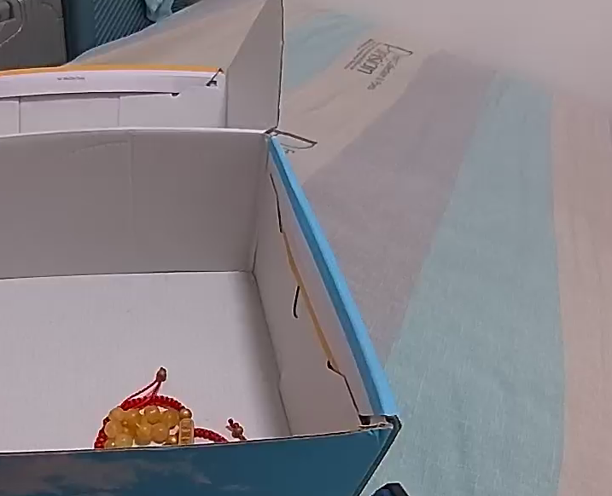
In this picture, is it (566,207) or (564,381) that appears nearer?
(564,381)

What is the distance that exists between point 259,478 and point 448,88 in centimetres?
95.4

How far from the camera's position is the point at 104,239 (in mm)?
356

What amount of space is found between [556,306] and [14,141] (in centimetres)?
47.8

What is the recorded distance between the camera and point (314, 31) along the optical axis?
110.2 centimetres

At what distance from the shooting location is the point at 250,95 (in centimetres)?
43.4

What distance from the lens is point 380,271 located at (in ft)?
1.468

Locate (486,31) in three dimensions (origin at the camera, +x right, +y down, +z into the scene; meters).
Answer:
(0.450, -0.526, 1.139)

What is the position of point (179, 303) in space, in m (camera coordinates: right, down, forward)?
(-0.089, 0.039, 0.364)

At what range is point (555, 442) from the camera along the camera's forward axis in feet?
1.073

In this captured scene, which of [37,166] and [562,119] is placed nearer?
[37,166]

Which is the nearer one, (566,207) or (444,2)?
(566,207)

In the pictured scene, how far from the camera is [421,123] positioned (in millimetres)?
816

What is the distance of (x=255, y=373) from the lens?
0.325 m

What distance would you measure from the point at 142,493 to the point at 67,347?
0.176m

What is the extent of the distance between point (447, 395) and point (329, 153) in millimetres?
376

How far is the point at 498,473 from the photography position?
29.9cm

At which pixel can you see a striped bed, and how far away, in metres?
(546, 350), 0.410 metres
